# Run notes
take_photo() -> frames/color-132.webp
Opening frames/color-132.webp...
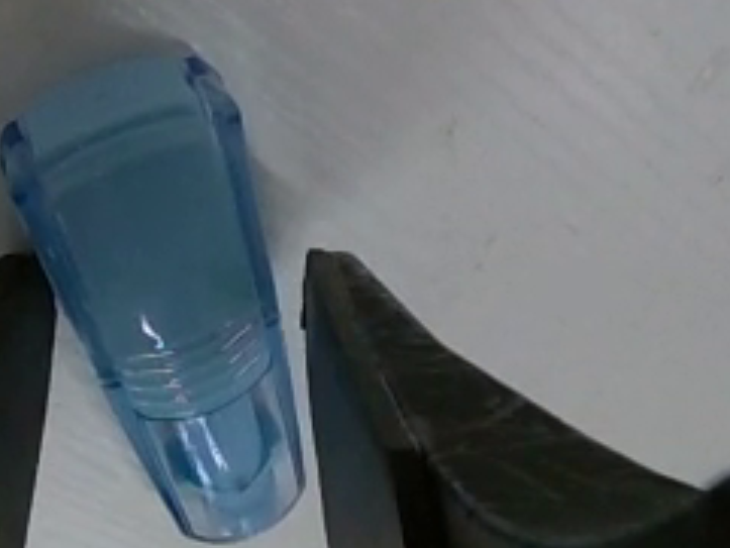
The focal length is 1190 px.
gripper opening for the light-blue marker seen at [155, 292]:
24 mm.
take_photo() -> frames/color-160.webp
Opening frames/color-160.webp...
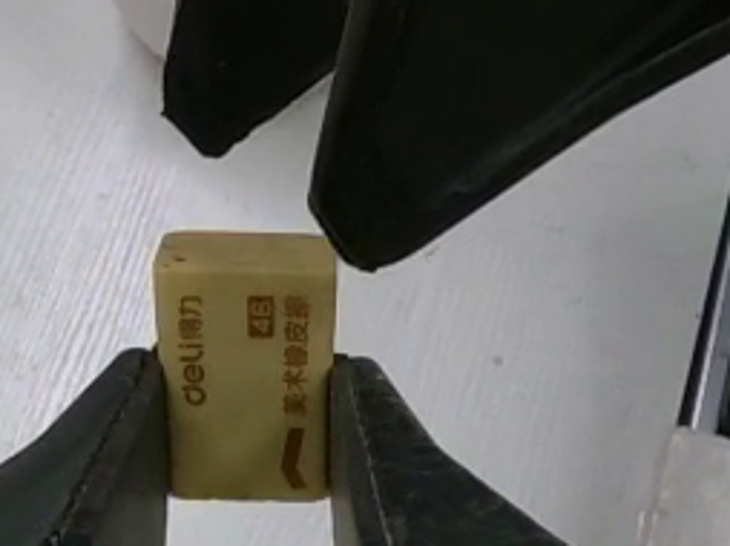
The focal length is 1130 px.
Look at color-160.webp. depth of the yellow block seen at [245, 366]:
136 mm.
